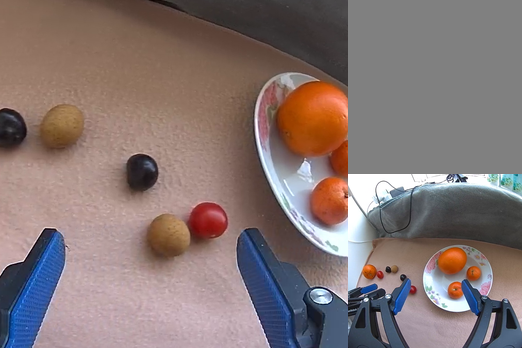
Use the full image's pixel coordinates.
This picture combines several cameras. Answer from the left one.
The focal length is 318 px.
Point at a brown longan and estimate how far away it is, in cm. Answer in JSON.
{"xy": [168, 234], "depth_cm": 18.7}
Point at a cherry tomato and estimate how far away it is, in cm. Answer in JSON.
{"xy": [207, 220], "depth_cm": 20.1}
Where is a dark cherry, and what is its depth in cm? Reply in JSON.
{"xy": [142, 172], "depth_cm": 20.0}
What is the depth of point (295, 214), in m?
0.217
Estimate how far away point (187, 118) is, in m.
0.250
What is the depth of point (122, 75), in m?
0.247
